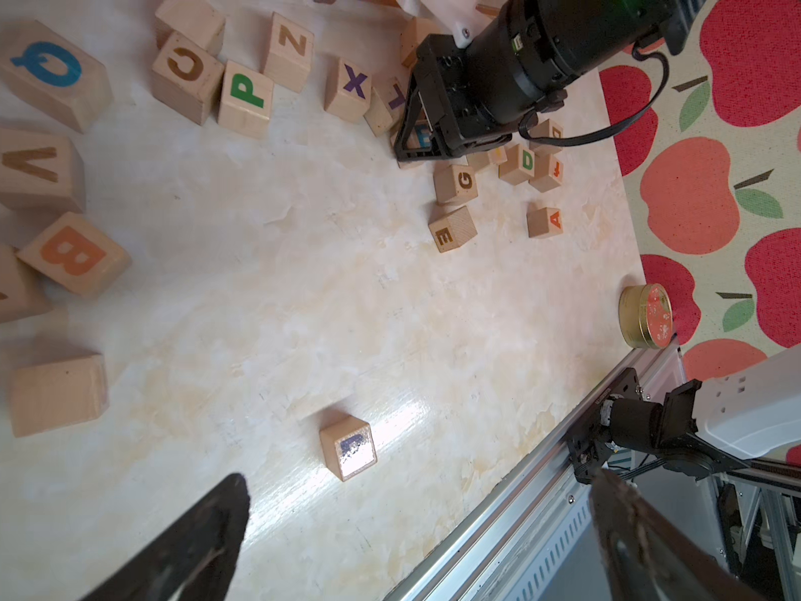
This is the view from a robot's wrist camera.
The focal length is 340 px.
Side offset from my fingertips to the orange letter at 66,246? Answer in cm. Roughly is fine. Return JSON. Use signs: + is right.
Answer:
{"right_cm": -17}
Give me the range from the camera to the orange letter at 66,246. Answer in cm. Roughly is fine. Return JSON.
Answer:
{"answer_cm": 17}
